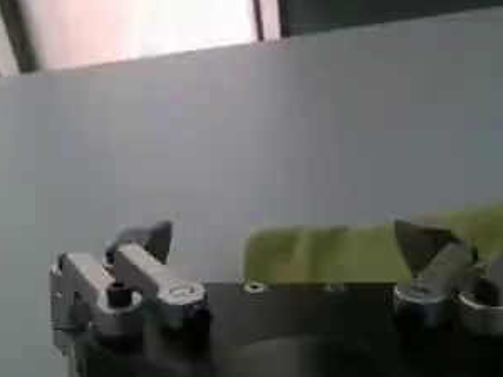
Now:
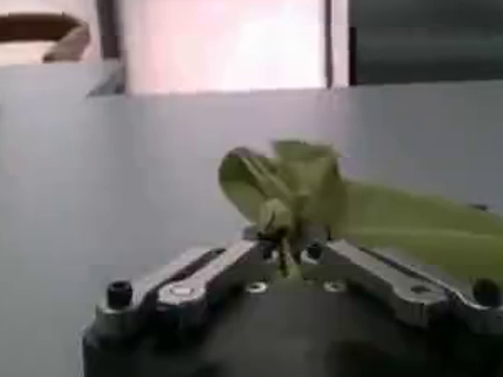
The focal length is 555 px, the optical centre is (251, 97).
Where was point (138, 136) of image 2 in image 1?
out of view
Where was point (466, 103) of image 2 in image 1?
[438, 55]
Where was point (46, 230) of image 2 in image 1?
out of view
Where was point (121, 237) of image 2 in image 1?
out of view
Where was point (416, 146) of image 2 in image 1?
[384, 154]
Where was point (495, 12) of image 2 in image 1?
out of view
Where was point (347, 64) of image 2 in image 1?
out of view
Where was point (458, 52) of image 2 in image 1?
out of view
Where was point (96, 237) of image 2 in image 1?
out of view
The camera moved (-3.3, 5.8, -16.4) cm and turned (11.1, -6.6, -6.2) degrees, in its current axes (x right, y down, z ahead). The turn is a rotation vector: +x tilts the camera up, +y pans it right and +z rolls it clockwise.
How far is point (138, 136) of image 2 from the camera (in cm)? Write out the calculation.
Same point in image 1: out of view, so can't triangulate
Depth ≈ 50.7 cm
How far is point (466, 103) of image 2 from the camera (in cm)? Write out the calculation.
Same point in image 1: (438, 55)
Lens distortion: small
With the camera's turn undone = (438, 55) rotated by (-11.1, 6.6, 6.2) degrees = (512, 189)
Shift in y = 189 - 103 = 86 px
Pixels from centre = 189 - 97 = 92 px
Depth = (focal length × move down - pixels from centre × move ahead) / shift = (555 × 5.8 - 92 × (-16.4)) / 86 = (3219 - (-1508.8)) / 86 = 4727.8 / 86 = 55.0 cm
